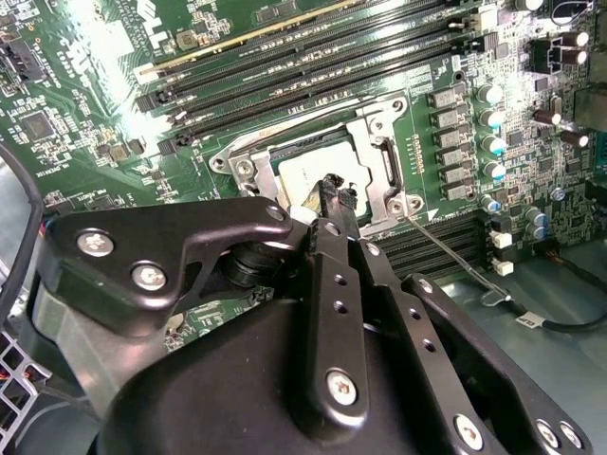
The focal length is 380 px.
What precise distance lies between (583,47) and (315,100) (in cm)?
12.9

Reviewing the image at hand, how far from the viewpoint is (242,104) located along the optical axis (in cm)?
17.8

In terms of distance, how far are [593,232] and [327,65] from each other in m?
0.194

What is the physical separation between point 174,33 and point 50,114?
0.071 meters

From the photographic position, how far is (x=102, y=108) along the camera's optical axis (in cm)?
17.5

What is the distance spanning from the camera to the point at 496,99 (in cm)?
18.1

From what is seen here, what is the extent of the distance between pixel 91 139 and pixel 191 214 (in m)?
0.121

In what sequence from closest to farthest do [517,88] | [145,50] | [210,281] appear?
[210,281]
[145,50]
[517,88]

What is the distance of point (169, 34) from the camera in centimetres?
16.4

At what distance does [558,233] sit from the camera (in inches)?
8.98

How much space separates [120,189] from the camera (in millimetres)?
194

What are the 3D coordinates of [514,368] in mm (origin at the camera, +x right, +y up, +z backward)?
(55, -37, -96)

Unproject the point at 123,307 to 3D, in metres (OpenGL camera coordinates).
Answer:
(-0.032, -0.015, -0.067)

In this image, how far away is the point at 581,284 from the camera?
0.208 meters

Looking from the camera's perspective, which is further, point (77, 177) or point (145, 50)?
point (77, 177)

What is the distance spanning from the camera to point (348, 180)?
194 mm

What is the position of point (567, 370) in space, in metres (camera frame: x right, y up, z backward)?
(0.125, -0.068, -0.175)

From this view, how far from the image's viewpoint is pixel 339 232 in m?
0.129

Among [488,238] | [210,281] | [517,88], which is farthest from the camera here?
[488,238]

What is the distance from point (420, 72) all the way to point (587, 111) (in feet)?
0.292

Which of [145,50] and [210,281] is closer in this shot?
[210,281]

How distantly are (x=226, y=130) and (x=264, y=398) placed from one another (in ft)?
0.476

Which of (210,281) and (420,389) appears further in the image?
(210,281)
